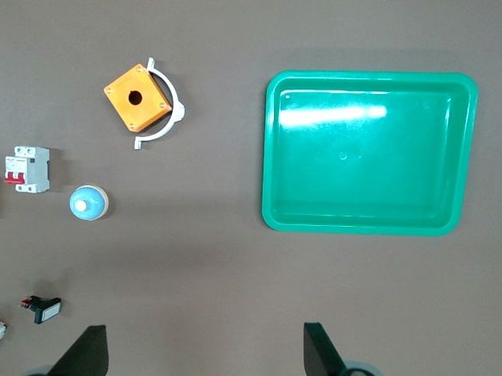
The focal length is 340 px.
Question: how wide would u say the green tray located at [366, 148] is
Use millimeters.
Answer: 328 millimeters

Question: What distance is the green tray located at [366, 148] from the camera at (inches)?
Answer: 22 inches

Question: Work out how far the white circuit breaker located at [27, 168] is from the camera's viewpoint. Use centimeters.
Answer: 54 centimeters

